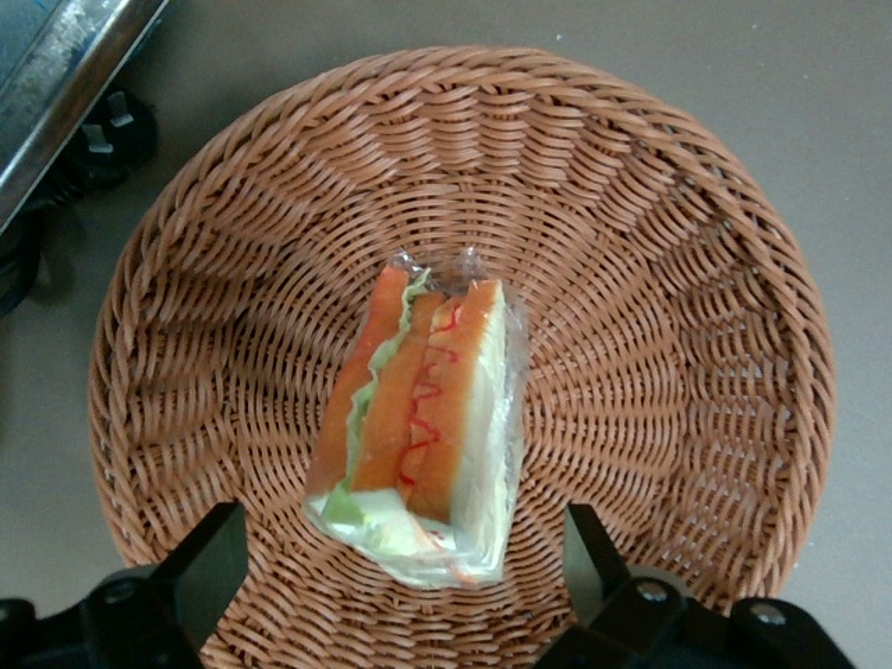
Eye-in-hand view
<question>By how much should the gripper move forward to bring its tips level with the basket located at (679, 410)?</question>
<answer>Around 9.2 cm</answer>
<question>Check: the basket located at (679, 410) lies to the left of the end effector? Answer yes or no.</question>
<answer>No</answer>
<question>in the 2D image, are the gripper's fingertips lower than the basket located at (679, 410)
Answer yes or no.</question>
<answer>Yes</answer>
